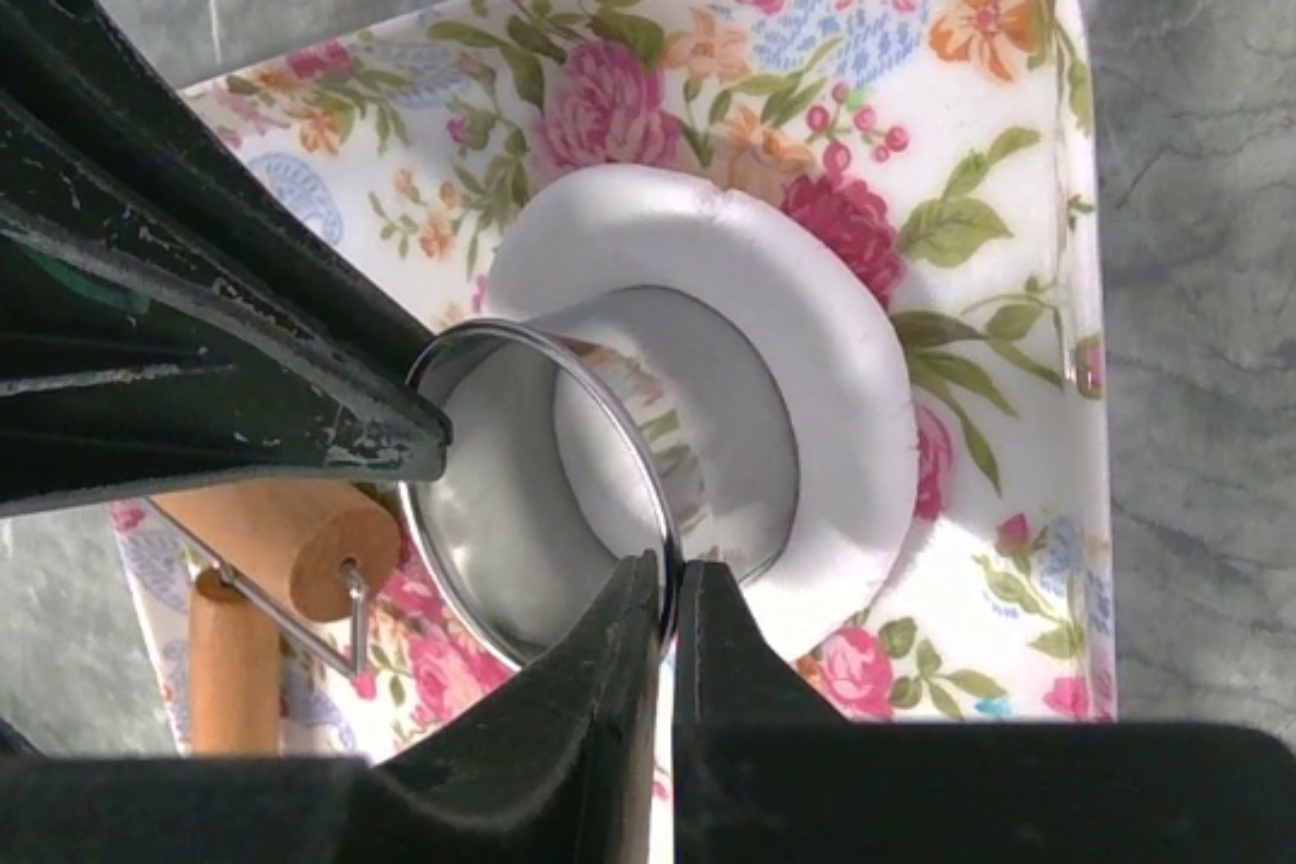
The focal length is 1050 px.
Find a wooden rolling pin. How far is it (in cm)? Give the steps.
Position in the image: (235, 638)
Edges: (189, 662), (278, 662)
Size in pixels = 278 - 189 = 89 px
True size: about 2.3 cm
Depth = focal length * true size / size in pixels = 1050 * 2.3 / 89 = 27.1 cm
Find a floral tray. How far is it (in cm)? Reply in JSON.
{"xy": [816, 49], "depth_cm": 15.3}
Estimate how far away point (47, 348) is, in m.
0.145
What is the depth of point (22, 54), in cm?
12.9
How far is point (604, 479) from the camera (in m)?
0.177
